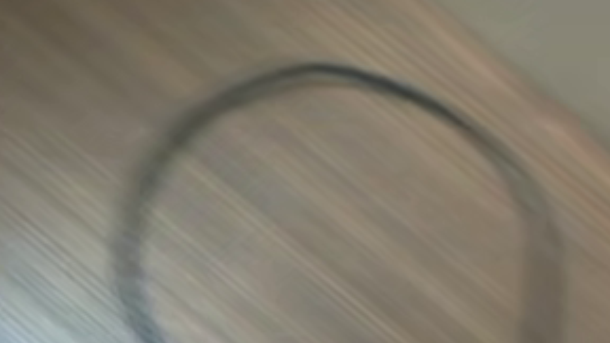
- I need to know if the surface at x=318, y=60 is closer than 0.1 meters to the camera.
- No
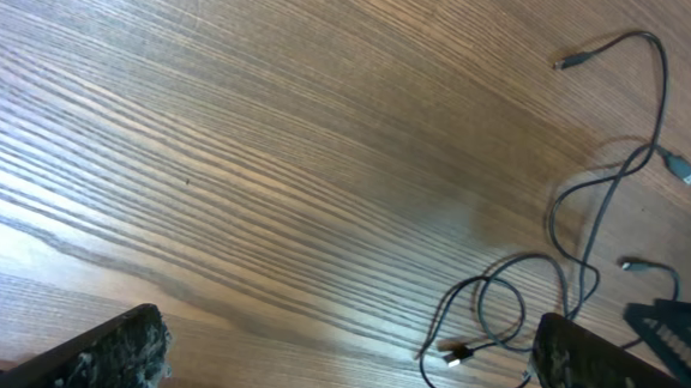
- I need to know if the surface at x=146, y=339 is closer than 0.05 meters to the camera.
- No
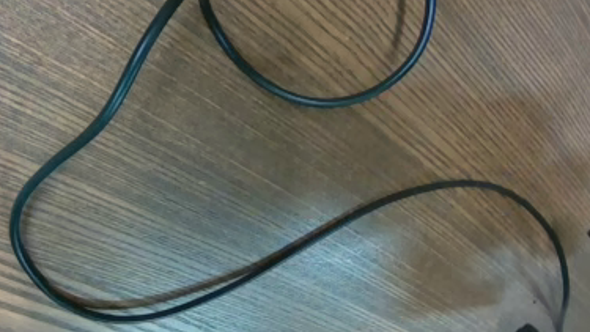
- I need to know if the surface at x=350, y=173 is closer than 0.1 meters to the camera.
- No
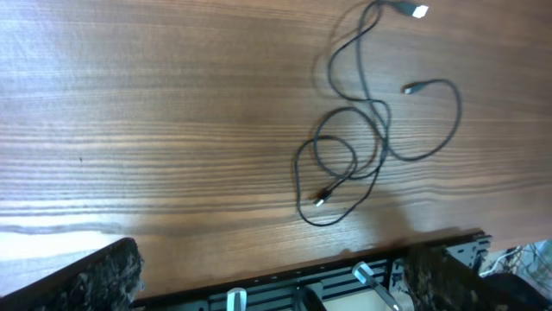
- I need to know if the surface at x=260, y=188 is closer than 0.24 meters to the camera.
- No
